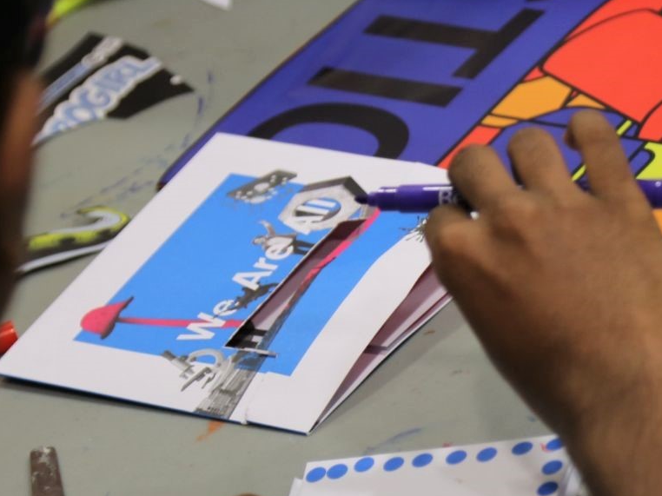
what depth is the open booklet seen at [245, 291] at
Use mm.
Approximately 1070 mm.
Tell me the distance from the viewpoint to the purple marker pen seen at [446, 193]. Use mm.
1017 mm or so.
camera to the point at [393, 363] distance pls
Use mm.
I'd say 1030 mm.
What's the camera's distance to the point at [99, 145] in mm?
It's 1195 mm away.
